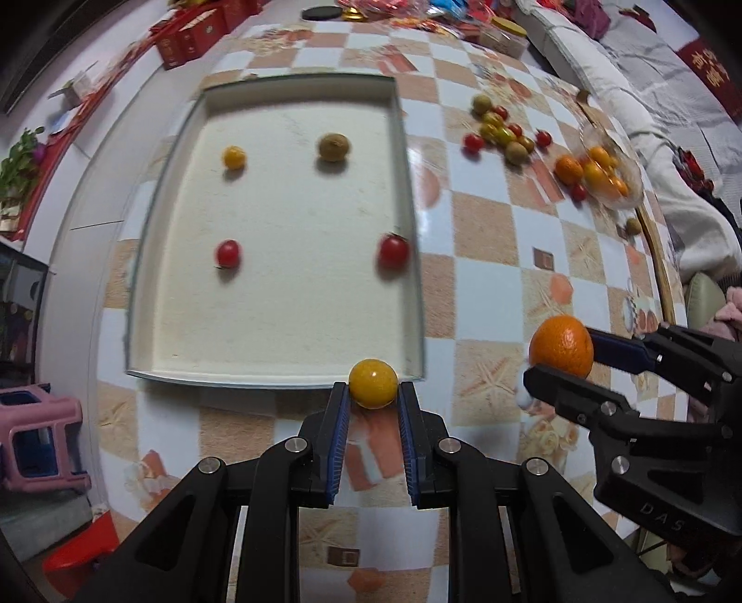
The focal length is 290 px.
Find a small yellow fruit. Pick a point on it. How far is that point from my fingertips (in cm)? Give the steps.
Where the fingertips would meet: at (373, 391), depth ≈ 13.1 cm
Small yellow fruit: at (374, 383), depth ≈ 11.6 cm
Forward = object depth − fingertip depth = 11.6 − 13.1 = -1.5 cm
Right of the fingertips ≈ 0.0 cm
Down from the fingertips ≈ -0.7 cm
Distance = √(forward² + right² + down²) = √((-1.5)² + 0.0² + (-0.7)²) = 1.7 cm
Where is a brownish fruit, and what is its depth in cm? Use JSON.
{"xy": [333, 146], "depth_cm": 20.4}
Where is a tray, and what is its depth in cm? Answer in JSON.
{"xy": [413, 232], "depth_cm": 19.1}
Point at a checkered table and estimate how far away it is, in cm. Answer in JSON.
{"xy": [482, 288], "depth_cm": 22.3}
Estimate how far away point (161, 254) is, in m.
0.194
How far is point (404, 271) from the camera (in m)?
0.214
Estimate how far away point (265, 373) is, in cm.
19.2
